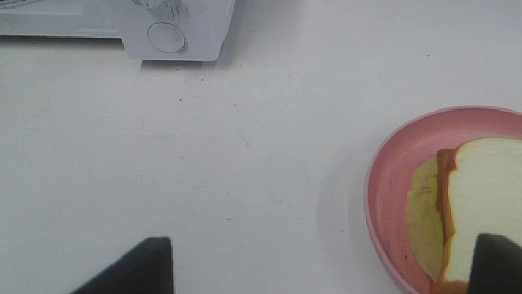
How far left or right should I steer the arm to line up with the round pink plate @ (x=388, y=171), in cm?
6.2 cm to the right.
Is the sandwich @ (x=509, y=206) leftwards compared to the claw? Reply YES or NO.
NO.
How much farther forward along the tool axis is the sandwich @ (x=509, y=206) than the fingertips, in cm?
~21.6 cm.
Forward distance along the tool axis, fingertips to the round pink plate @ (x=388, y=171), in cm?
~28.4 cm.
